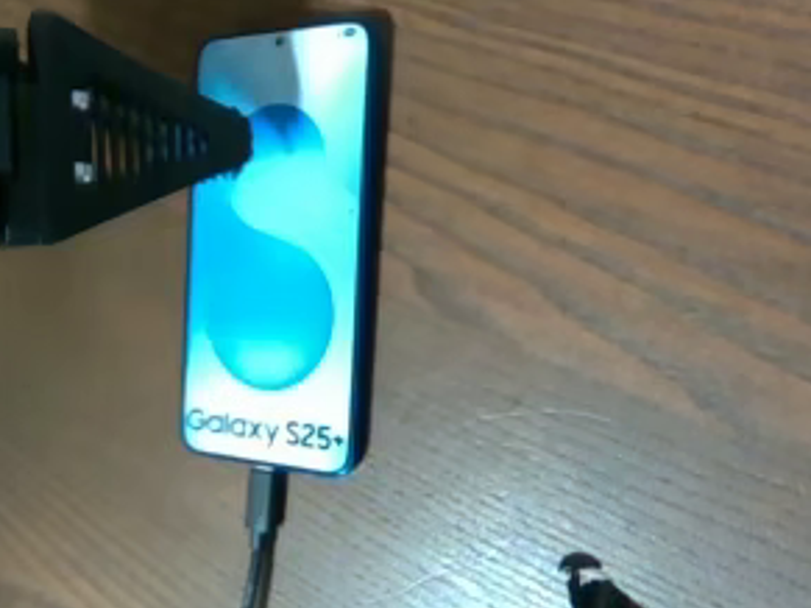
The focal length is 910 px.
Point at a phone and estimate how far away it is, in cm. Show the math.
Pixel: (282, 238)
Endpoints: (272, 464), (296, 30)
Apparent size = sqrt((296 - 272)**2 + (464 - 30)**2) = 435 px
Real size ~ 15.5 cm
Distance = focal length * real size / apparent size = 910 * 15.5 / 435 = 32.4 cm
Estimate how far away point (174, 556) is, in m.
0.366
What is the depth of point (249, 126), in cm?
30.2
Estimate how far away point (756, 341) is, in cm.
24.9
